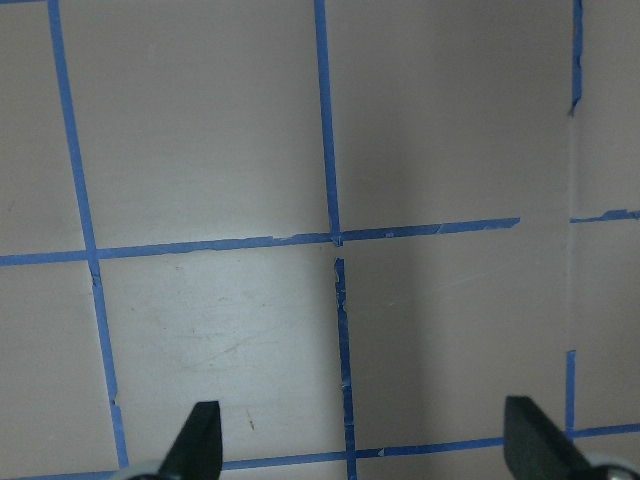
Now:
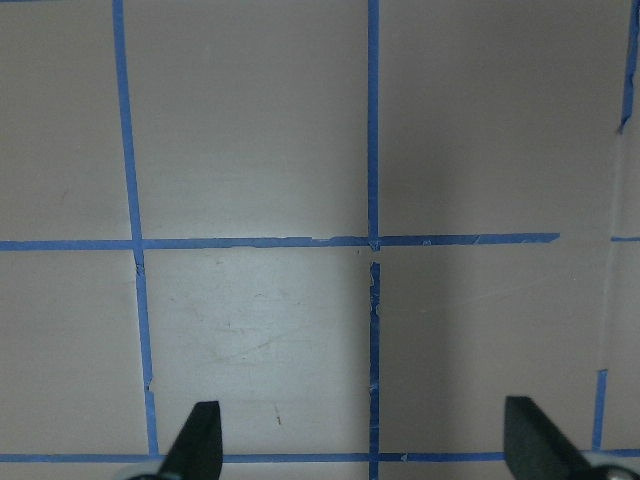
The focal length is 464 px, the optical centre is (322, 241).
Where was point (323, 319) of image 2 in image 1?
[290, 319]
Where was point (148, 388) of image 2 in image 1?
[114, 402]
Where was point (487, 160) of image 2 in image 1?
[444, 149]
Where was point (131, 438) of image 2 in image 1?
[100, 455]
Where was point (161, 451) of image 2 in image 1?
[132, 465]
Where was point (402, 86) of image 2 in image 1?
[354, 78]
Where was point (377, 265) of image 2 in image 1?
[341, 261]
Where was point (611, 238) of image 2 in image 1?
[570, 220]
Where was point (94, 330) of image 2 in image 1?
[52, 346]
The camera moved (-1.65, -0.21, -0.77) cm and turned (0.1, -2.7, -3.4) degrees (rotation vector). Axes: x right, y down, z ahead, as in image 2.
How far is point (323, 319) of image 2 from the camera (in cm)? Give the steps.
Match in image 1: (290, 319)
Lens distortion: small
Corrected for the turn = (290, 319) rotated by (-0.1, 2.7, 3.4) degrees = (307, 318)
Disparity in x = 307 - 323 = -16 px
Pixels from centre = 307 - 322 = -15 px
Depth = (focal length * move right - pixels from centre * move ahead) / disparity = (464 * (-1.65) - (-15) * (-0.77)) / (-16) = (-765.6 - 11.55) / (-16) = -777.15 / (-16) = 48.6 cm
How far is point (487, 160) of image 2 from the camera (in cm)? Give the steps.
Match in image 1: (444, 149)
Lens distortion: small
Corrected for the turn = (444, 149) rotated by (-0.1, 2.7, 3.4) degrees = (473, 157)
Disparity in x = 473 - 487 = -14 px
Pixels from centre = 473 - 322 = 151 px
Depth = (focal length * move right - pixels from centre * move ahead) / disparity = (464 * (-1.65) - 151 * (-0.77)) / (-14) = (-765.6 - (-116.27)) / (-14) = -649.33 / (-14) = 46.4 cm
